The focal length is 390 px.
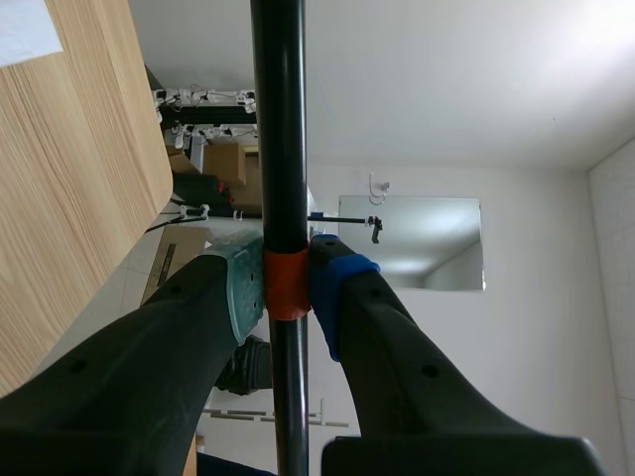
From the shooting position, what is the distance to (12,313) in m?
0.34

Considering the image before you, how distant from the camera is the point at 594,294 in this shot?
233.8 centimetres

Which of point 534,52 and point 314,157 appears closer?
point 534,52

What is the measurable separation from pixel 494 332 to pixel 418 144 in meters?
1.26

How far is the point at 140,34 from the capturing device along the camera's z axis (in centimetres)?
162.3

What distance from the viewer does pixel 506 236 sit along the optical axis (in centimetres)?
247.4

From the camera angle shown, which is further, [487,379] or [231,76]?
[487,379]

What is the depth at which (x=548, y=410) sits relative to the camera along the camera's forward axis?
2272mm

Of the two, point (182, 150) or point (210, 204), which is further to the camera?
point (210, 204)

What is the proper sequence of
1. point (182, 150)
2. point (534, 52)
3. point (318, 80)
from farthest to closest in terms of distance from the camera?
1. point (182, 150)
2. point (318, 80)
3. point (534, 52)

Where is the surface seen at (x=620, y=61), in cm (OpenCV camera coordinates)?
(117.1, -68.7, 151.1)

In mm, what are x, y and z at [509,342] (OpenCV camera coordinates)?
(1146, 661, 2379)

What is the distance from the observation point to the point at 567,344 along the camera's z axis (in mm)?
2320

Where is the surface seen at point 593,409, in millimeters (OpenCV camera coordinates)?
(1580, 1016, 2241)

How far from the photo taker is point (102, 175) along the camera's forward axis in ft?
1.49

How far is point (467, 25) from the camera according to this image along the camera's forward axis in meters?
1.43

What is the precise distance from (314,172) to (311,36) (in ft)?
4.19

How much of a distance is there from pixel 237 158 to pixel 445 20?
1.39 metres

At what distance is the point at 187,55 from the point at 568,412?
281.8cm

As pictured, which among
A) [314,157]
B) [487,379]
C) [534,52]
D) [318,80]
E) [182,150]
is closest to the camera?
[534,52]

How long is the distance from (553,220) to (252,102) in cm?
197.0

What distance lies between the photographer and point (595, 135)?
6.667ft

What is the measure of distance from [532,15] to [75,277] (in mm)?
1602
